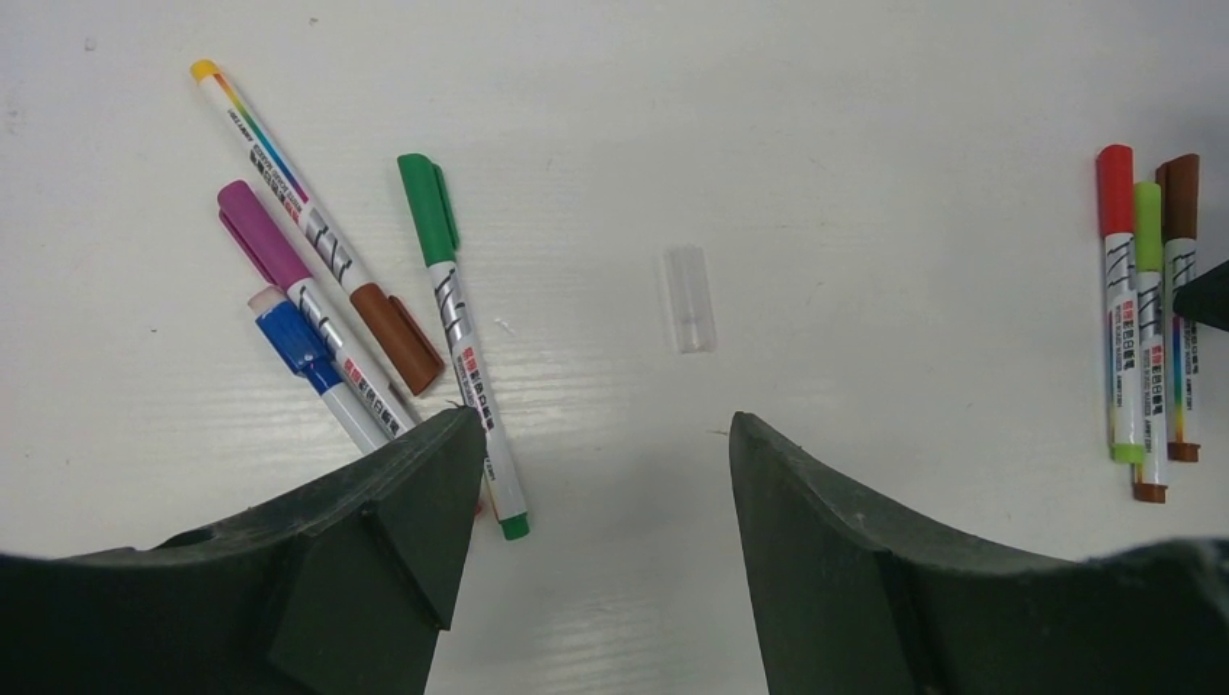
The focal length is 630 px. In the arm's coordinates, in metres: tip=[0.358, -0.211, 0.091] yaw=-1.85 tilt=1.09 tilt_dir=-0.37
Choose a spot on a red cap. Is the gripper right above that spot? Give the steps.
Red cap: at (1115, 159)
Going straight down, the gripper lands at: (575, 442)
Offset right in the image: about 0.237 m
Offset up in the image: about 0.128 m
Image right, in the arm's axes = (cos(yaw), sin(yaw)) = (cos(-1.85), sin(-1.85)) = (-0.276, -0.961)
Image up, in the arm's axes = (-sin(yaw), cos(yaw)) = (0.961, -0.276)
Move = offset right * image right + offset up * image up = 0.237 * (-0.276, -0.961) + 0.128 * (0.961, -0.276) = (0.058, -0.263) m
New position = tip + move = (0.358, -0.211) + (0.058, -0.263) = (0.416, -0.474) m
Length of the move = sqrt(0.058^2 + (-0.263)^2) = 0.269 m
Lined up (within 0.02 m)? 0.269 >= 0.02, so no
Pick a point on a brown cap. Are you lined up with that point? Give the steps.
Brown cap: at (403, 340)
Going straight down, the gripper lands at: (575, 442)
Offset right in the image: about -0.060 m
Offset up in the image: about 0.033 m
Image right, in the arm's axes = (cos(yaw), sin(yaw)) = (cos(-1.85), sin(-1.85)) = (-0.276, -0.961)
Image up, in the arm's axes = (-sin(yaw), cos(yaw)) = (0.961, -0.276)
Move = offset right * image right + offset up * image up = -0.060 * (-0.276, -0.961) + 0.033 * (0.961, -0.276) = (0.048, 0.049) m
New position = tip + move = (0.358, -0.211) + (0.048, 0.049) = (0.406, -0.162) m
Length of the move = sqrt(0.048^2 + 0.049^2) = 0.069 m
Lined up (within 0.02 m)? 0.069 >= 0.02, so no
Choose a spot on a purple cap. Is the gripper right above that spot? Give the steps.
Purple cap: at (245, 217)
Going straight down, the gripper lands at: (575, 442)
Offset right in the image: about -0.115 m
Offset up in the image: about 0.073 m
Image right, in the arm's axes = (cos(yaw), sin(yaw)) = (cos(-1.85), sin(-1.85)) = (-0.276, -0.961)
Image up, in the arm's axes = (-sin(yaw), cos(yaw)) = (0.961, -0.276)
Move = offset right * image right + offset up * image up = -0.115 * (-0.276, -0.961) + 0.073 * (0.961, -0.276) = (0.102, 0.090) m
New position = tip + move = (0.358, -0.211) + (0.102, 0.090) = (0.460, -0.121) m
Length of the move = sqrt(0.102^2 + 0.090^2) = 0.136 m
Lined up (within 0.02 m)? 0.136 >= 0.02, so no
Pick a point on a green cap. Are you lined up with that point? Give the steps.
Green cap: at (421, 173)
Going straight down, the gripper lands at: (575, 442)
Offset right in the image: about -0.058 m
Offset up in the image: about 0.094 m
Image right, in the arm's axes = (cos(yaw), sin(yaw)) = (cos(-1.85), sin(-1.85)) = (-0.276, -0.961)
Image up, in the arm's axes = (-sin(yaw), cos(yaw)) = (0.961, -0.276)
Move = offset right * image right + offset up * image up = -0.058 * (-0.276, -0.961) + 0.094 * (0.961, -0.276) = (0.106, 0.030) m
New position = tip + move = (0.358, -0.211) + (0.106, 0.030) = (0.464, -0.181) m
Length of the move = sqrt(0.106^2 + 0.030^2) = 0.110 m
Lined up (within 0.02 m)? 0.110 >= 0.02, so no
